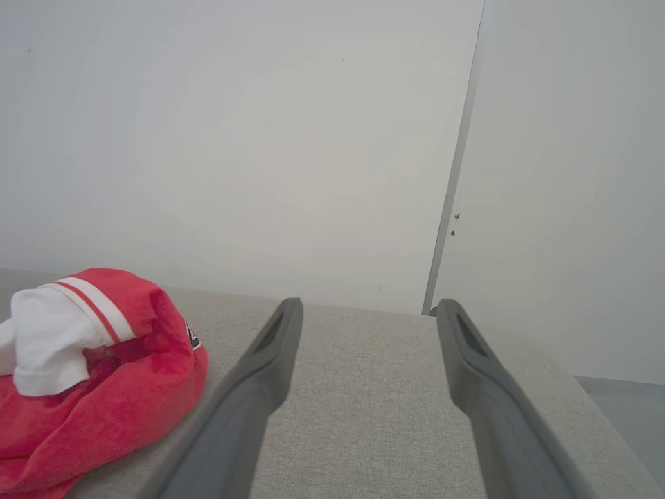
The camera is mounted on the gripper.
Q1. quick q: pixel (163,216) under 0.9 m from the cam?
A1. yes

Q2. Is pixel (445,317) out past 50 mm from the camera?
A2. yes

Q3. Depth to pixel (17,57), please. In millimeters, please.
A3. That's 627 mm.

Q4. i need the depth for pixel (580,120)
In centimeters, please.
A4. Pixel (580,120) sits about 62.6 cm away.

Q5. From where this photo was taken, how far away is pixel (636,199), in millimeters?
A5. Maybe 662 mm.

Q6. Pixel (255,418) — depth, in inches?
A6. It's 3.1 in away.

